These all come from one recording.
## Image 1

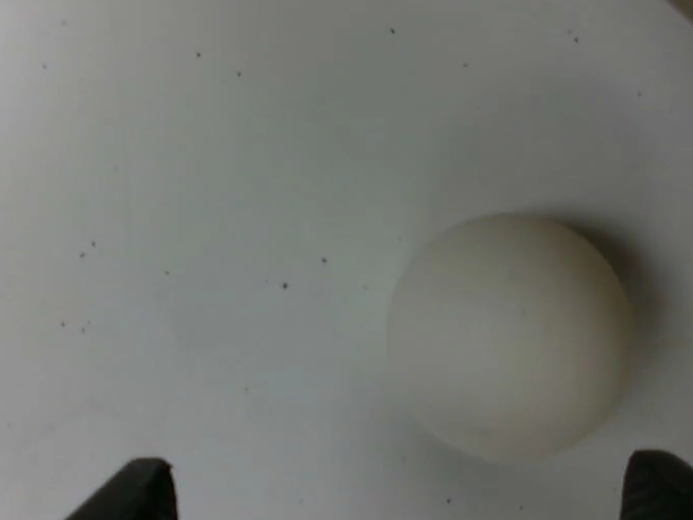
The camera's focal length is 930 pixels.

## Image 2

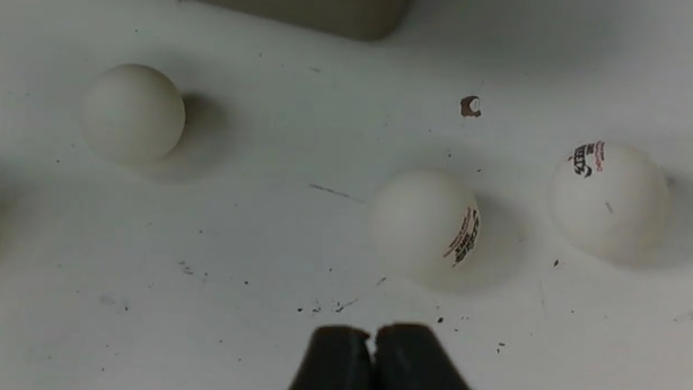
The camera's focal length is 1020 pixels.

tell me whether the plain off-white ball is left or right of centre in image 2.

Left

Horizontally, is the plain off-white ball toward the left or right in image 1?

Right

